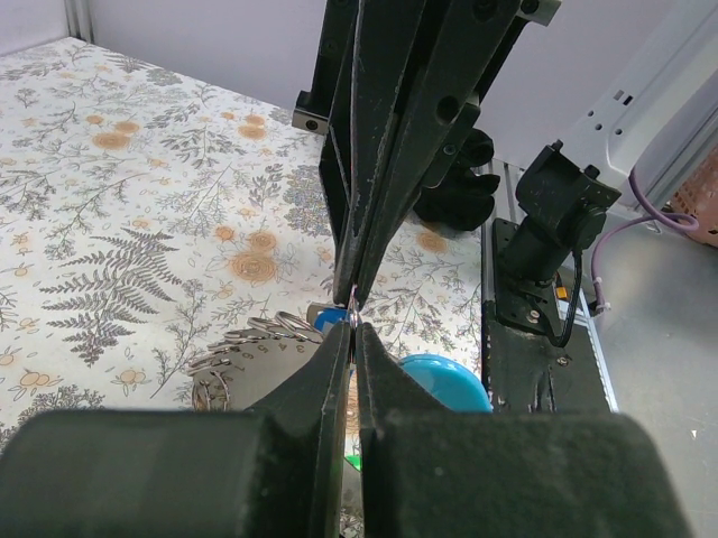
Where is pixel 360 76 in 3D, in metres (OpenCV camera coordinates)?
(0.000, -0.066, 0.145)

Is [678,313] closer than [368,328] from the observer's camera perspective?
No

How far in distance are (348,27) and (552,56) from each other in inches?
24.31

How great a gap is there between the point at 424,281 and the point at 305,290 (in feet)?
0.437

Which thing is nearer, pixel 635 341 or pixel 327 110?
pixel 327 110

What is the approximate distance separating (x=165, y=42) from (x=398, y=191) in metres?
0.770

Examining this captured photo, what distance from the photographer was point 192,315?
1.192ft

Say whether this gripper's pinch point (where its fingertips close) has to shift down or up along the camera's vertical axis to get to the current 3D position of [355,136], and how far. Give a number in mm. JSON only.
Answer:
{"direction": "up", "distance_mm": 67}

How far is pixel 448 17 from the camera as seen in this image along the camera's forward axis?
0.132m

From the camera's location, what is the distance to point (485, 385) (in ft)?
1.280

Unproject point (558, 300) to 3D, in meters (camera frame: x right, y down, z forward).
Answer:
(0.225, 0.030, 0.498)

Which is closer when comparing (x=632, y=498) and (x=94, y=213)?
(x=632, y=498)

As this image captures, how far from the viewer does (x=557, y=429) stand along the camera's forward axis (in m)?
0.034

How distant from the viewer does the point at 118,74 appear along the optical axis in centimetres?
64.9

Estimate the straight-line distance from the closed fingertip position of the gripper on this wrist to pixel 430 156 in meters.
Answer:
0.067

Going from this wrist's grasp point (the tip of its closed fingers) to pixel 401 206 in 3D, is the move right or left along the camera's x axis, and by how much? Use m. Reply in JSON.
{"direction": "right", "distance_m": 0.018}

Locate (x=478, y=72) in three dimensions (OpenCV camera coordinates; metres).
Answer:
(0.038, -0.066, 0.140)

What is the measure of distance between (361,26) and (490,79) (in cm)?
7.1

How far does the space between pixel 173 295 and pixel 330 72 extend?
0.262 m

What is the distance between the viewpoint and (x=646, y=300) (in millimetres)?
548

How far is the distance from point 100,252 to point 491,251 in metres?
0.428

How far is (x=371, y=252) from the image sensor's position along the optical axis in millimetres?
161

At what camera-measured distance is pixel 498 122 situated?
2.388 feet

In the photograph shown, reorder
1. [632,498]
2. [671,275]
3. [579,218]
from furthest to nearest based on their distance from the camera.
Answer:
[671,275]
[579,218]
[632,498]

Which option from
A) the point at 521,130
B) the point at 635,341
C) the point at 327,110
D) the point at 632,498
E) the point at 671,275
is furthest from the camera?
the point at 521,130

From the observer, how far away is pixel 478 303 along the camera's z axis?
0.469m

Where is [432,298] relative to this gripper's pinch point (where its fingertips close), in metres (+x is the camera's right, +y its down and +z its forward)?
(0.077, 0.006, 0.306)
